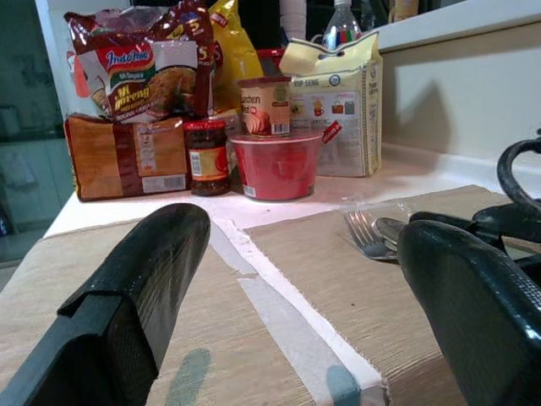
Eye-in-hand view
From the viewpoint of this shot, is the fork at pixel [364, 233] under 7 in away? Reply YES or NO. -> NO.
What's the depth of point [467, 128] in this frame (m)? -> 0.508 m.
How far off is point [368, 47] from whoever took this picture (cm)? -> 51.3 cm.
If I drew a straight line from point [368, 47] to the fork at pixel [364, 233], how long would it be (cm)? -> 32.3 cm.
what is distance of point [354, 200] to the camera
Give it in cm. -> 45.5 cm.
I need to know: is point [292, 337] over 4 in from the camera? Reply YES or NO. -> YES.
